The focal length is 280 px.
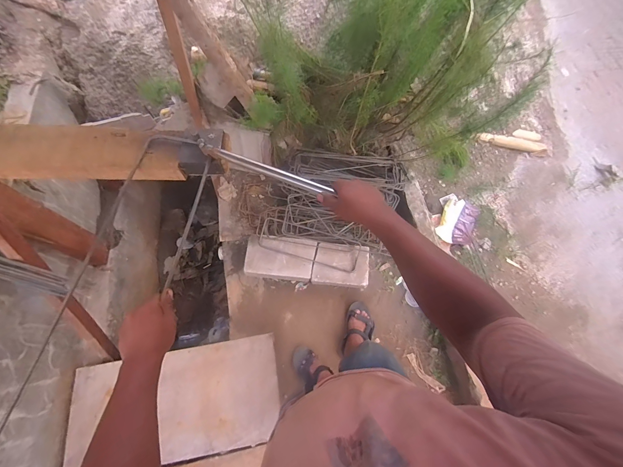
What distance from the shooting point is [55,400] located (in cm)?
109.0

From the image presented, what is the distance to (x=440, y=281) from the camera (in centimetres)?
42.6

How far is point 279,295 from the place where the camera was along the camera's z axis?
1.41 m

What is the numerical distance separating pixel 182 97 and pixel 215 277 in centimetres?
120.5

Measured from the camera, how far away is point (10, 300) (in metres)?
0.97

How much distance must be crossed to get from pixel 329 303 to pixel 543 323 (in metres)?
0.88

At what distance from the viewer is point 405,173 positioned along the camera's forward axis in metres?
1.45

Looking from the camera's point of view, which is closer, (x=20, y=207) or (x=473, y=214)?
(x=20, y=207)

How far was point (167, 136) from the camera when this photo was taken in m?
0.64

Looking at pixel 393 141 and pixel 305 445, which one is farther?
pixel 393 141

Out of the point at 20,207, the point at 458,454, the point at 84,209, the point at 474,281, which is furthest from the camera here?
the point at 84,209

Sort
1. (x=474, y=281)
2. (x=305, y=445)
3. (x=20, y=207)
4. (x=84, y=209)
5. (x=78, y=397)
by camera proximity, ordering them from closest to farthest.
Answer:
(x=305, y=445), (x=474, y=281), (x=20, y=207), (x=78, y=397), (x=84, y=209)

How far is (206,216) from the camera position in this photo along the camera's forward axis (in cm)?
199.5

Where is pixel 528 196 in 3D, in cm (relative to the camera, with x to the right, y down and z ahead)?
(106.9, -18.5, 140.3)

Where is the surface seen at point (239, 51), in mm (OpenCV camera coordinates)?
(-323, -817, 1269)

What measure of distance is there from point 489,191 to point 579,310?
2.172ft

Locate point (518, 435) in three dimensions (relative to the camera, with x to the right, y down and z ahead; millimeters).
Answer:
(154, 150, 212)

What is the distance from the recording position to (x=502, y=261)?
1.47 m

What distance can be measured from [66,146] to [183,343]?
1.49m

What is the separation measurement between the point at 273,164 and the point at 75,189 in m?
0.97

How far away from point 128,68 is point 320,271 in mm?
1276

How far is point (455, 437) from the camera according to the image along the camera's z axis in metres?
0.23

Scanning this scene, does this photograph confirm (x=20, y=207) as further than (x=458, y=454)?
Yes
